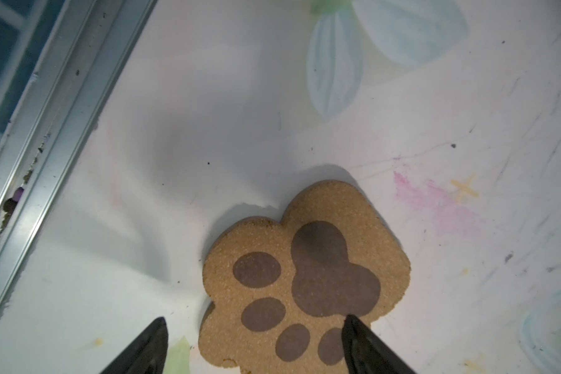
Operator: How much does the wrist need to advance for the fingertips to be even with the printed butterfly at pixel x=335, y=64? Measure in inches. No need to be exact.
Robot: Estimated 2 in.
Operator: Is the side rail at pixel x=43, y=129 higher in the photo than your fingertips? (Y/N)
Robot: Y.
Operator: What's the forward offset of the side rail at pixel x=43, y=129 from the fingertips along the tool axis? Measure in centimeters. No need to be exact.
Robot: 3 cm more.
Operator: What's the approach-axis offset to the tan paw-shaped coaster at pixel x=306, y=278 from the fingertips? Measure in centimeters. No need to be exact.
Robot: 3 cm or so.
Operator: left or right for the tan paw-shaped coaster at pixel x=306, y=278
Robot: Right!
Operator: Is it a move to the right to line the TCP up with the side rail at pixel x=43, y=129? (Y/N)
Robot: N
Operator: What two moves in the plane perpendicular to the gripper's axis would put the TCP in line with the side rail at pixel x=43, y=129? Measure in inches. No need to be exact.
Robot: In the gripper's frame, pointing the fingers straight at the side rail at pixel x=43, y=129 calls for a shift of 4 in to the left and 3 in up.
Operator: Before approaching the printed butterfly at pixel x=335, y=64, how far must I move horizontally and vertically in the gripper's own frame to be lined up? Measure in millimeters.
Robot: It's 39 mm to the right and 96 mm up in the gripper's frame.
